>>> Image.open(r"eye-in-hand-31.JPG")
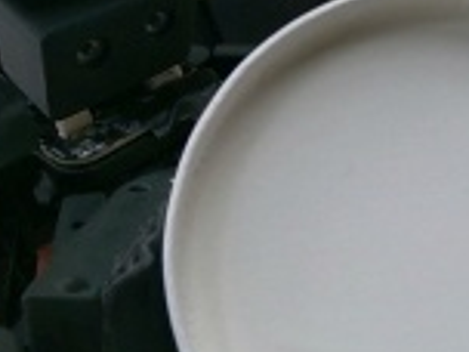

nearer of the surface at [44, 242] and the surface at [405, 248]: The surface at [405, 248]
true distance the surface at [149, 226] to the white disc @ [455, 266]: 4 centimeters
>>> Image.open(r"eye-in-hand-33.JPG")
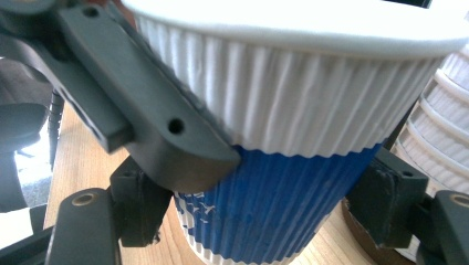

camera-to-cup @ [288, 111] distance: 4 centimeters
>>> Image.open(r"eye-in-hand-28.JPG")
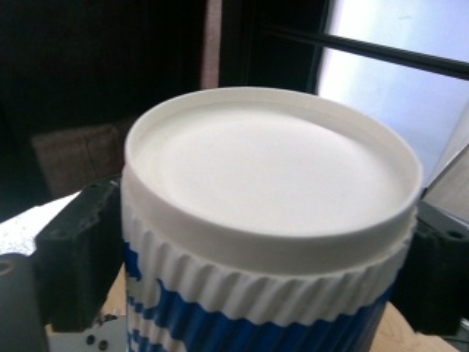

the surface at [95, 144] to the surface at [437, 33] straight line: 149 centimeters
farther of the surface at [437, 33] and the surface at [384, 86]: The surface at [384, 86]
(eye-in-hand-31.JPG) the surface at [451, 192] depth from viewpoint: 7 centimeters
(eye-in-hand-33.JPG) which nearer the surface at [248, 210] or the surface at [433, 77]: The surface at [248, 210]
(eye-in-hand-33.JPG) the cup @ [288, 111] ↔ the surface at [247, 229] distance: 4 centimeters
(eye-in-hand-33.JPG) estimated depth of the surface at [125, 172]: 6 centimeters
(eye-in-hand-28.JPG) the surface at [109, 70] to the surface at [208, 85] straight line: 54 centimeters
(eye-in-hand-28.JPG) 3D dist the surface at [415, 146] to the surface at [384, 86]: 33 centimeters
